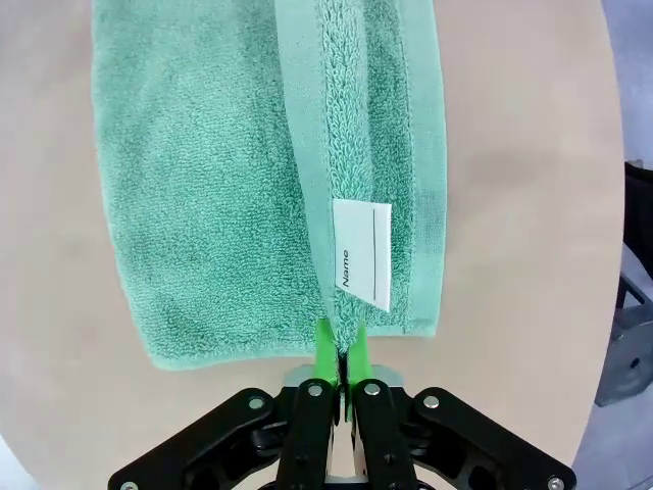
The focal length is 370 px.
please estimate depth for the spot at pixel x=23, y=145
The depth is 167 millimetres.
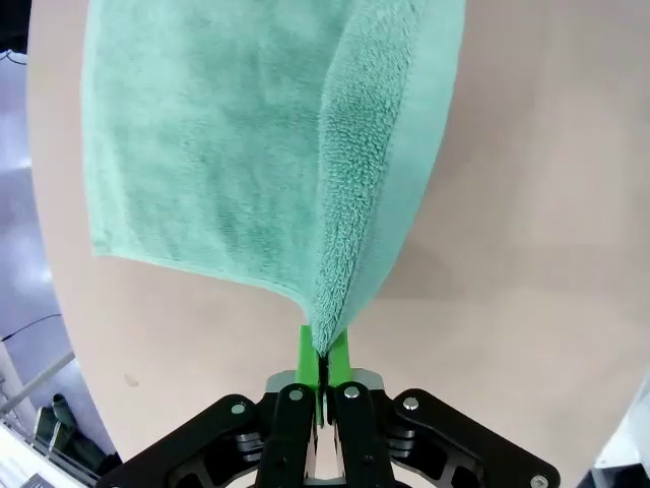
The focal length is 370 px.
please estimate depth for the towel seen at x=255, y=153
The depth is 228 millimetres.
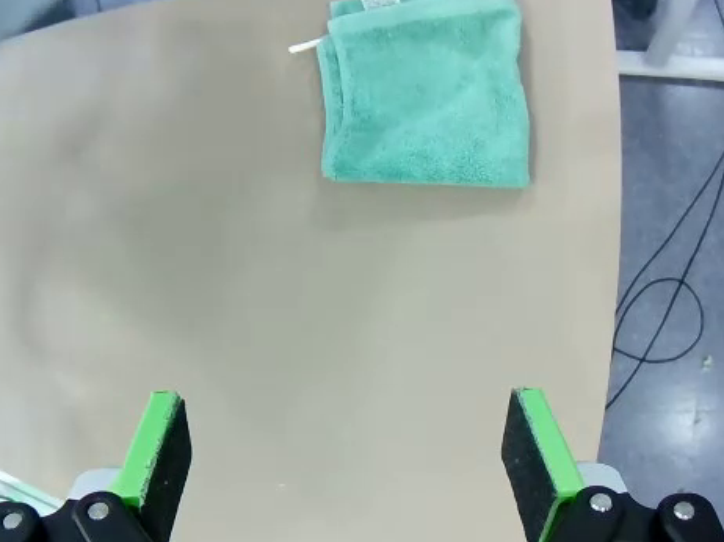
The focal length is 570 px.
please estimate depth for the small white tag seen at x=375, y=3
The depth is 475 millimetres.
